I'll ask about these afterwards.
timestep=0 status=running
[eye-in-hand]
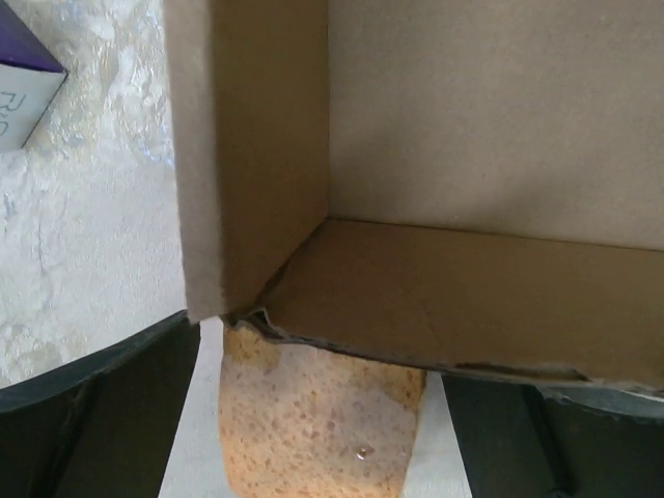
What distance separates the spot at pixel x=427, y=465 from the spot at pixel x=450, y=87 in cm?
Approx. 14.9cm.
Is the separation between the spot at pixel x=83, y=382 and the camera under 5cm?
No.
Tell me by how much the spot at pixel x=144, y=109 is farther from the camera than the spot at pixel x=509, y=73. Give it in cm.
Approx. 3.9cm.
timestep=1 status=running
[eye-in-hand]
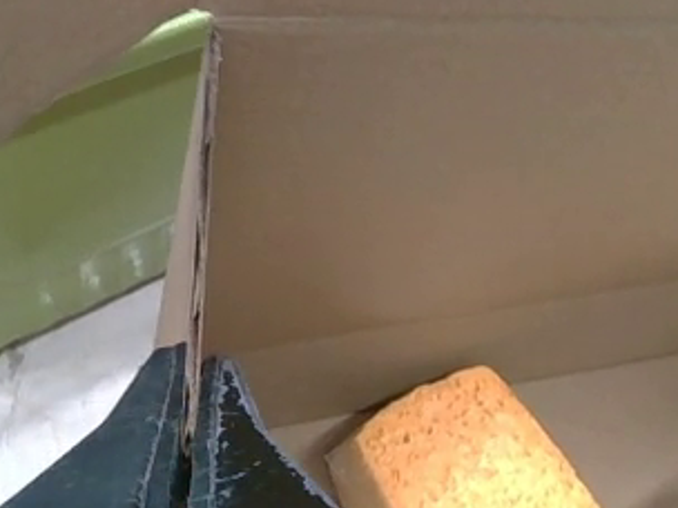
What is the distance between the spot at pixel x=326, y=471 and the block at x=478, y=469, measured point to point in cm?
Approx. 5.8cm.
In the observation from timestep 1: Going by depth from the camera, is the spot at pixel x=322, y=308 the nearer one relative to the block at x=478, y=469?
Yes.
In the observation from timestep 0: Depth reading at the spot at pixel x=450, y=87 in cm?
Approx. 12.7cm.
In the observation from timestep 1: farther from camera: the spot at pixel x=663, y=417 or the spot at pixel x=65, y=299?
The spot at pixel x=663, y=417.
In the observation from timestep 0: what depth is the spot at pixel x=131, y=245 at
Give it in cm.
Approx. 18.1cm.
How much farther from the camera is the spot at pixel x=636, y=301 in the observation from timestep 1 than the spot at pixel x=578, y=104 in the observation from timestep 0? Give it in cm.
19.4cm.
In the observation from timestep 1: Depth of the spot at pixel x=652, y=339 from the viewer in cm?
Approx. 35.2cm.
